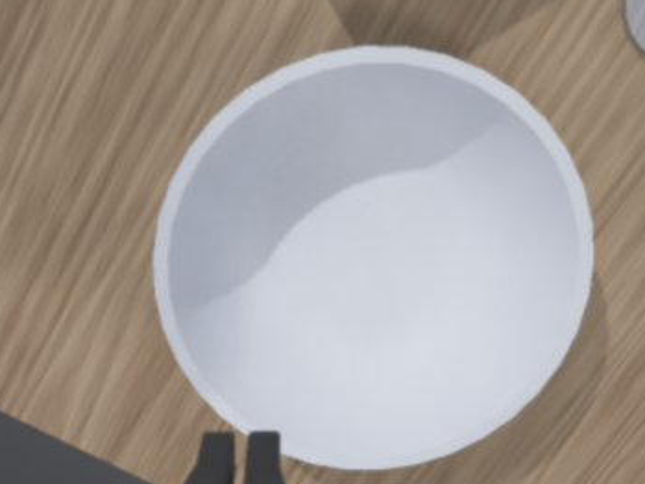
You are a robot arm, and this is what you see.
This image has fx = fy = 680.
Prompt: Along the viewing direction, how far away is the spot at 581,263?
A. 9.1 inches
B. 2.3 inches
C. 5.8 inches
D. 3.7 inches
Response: C.

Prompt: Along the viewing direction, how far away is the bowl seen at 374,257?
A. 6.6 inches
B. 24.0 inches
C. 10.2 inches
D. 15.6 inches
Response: A.

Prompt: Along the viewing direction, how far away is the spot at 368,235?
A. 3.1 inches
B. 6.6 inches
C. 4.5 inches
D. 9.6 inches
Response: B.

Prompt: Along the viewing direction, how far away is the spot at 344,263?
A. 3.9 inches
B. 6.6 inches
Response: B.

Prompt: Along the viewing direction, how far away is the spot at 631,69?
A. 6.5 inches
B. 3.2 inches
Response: A.

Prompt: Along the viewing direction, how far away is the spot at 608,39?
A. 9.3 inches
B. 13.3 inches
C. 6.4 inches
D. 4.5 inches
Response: C.

